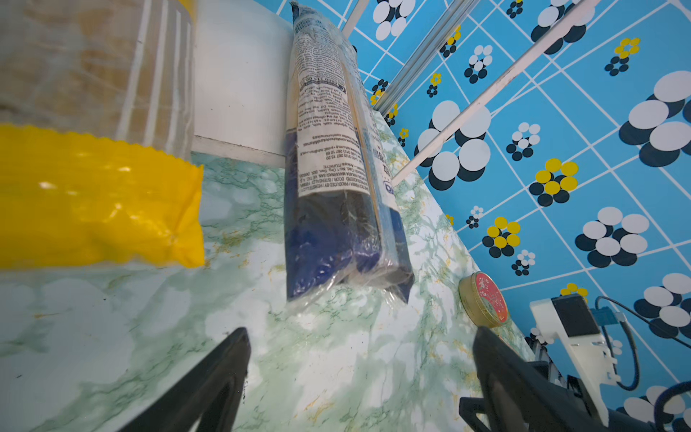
The distance separating the yellow bag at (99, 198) from the fingertips is 8.9 cm.
